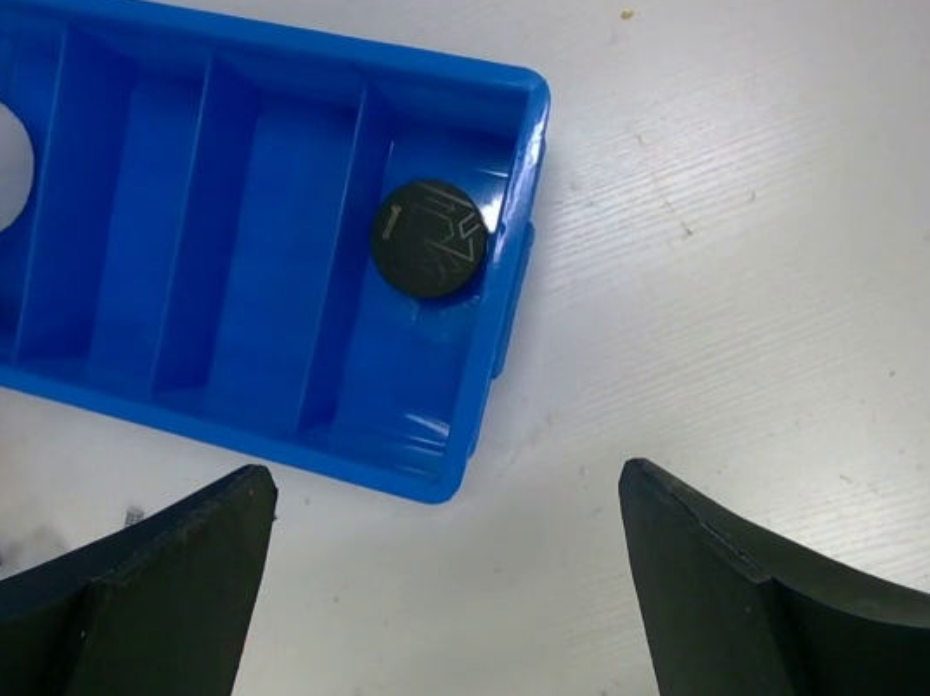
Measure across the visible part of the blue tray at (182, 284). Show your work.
Physical size ≈ 19.5 cm
Edge pixels: (163, 429), (238, 20)
Size in the image = √((238 − 163)² + (429 − 20)²) = 416 px
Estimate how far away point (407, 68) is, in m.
0.30
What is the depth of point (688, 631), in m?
0.10
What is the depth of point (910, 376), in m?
0.36
